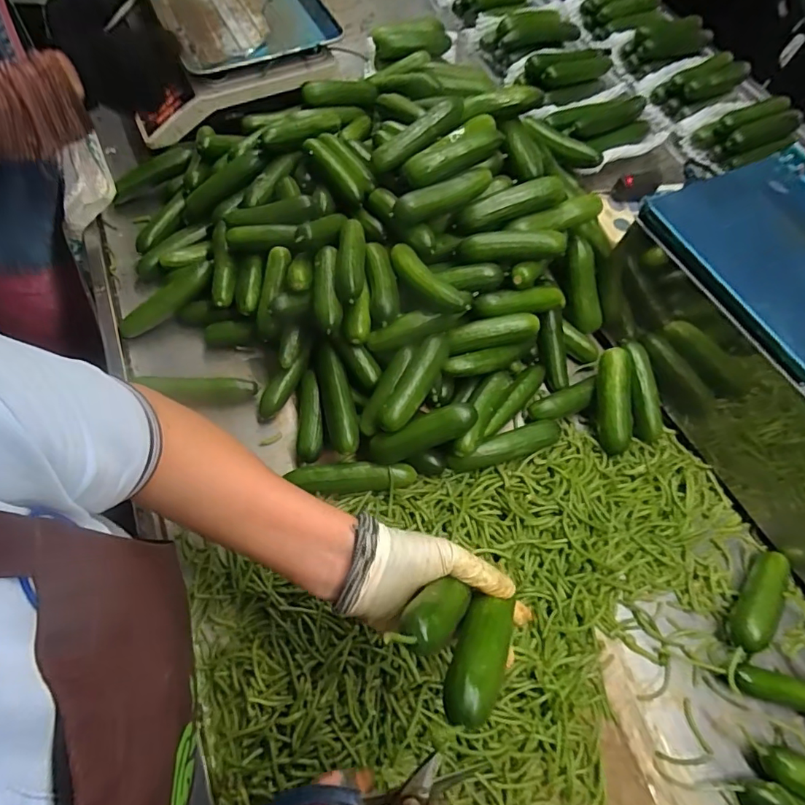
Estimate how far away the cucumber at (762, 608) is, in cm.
46.6
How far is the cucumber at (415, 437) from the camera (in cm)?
48.9
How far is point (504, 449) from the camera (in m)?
0.507
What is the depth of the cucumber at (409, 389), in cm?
49.1
